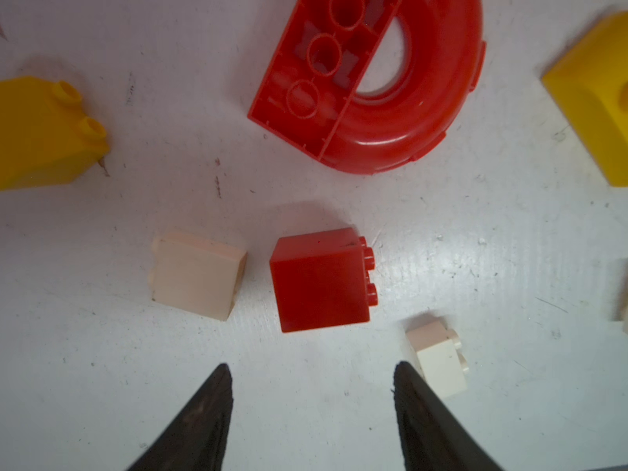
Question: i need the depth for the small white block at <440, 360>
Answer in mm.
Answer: About 136 mm.

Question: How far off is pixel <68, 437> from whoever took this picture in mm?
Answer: About 165 mm.

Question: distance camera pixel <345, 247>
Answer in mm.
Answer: About 108 mm.

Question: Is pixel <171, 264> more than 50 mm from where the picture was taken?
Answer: Yes.

